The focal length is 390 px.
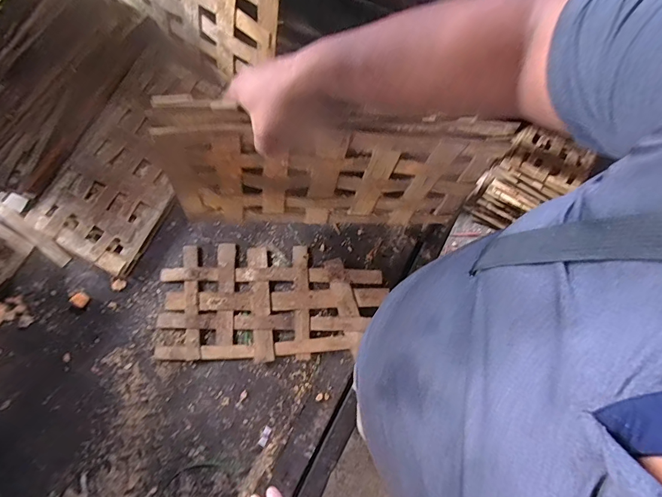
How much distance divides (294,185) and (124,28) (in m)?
0.618

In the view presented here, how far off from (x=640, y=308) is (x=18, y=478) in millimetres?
971

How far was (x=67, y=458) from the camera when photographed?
0.728 m

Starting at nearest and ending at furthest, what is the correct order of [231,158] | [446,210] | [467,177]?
[231,158]
[467,177]
[446,210]

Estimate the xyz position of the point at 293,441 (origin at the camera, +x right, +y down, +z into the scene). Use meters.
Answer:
(-0.070, 0.361, 0.737)

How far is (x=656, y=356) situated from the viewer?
0.557 ft

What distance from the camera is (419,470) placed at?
30.6cm

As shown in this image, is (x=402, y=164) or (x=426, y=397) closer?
(x=426, y=397)

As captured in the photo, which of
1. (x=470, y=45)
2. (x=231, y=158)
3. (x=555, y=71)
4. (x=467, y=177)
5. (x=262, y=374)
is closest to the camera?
(x=555, y=71)

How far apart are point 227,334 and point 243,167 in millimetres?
368

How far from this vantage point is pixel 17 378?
2.452 feet

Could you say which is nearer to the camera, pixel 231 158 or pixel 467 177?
pixel 231 158

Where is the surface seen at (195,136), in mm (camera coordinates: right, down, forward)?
(-165, -136, 478)

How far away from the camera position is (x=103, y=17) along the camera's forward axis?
0.824 m

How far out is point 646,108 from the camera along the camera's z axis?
0.227 m

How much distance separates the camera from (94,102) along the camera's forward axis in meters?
0.852

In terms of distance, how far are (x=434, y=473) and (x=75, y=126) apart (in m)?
0.919

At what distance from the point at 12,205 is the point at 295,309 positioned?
2.089 feet

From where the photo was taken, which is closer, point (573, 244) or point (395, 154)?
point (573, 244)

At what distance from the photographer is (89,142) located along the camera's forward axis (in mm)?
843

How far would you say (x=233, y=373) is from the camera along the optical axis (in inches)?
29.79

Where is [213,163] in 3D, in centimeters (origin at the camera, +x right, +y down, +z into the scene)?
(-15.8, -11.4, 53.0)

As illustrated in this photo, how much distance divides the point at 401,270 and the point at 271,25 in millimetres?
521
